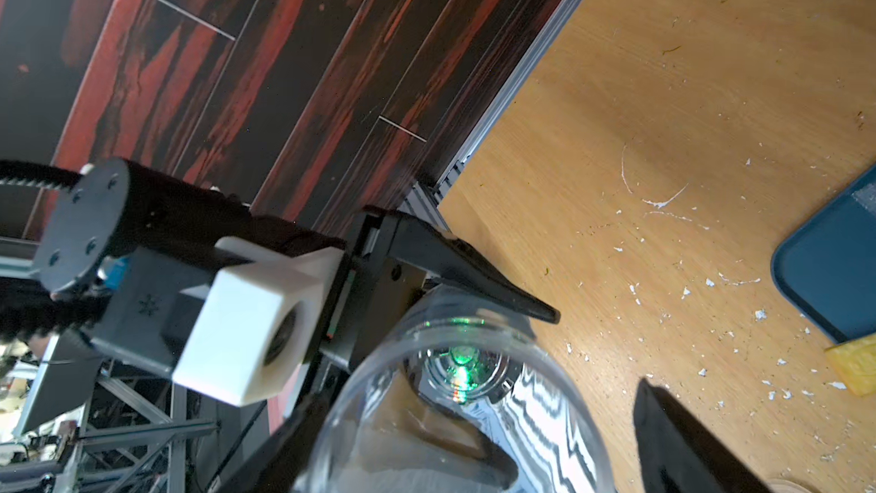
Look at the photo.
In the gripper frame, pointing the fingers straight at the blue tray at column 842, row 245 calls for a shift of 330 mm right and 102 mm down.
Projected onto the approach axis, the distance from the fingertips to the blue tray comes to 229 mm.
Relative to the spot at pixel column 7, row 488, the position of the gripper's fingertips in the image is higher.
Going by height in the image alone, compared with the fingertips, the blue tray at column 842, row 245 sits higher.
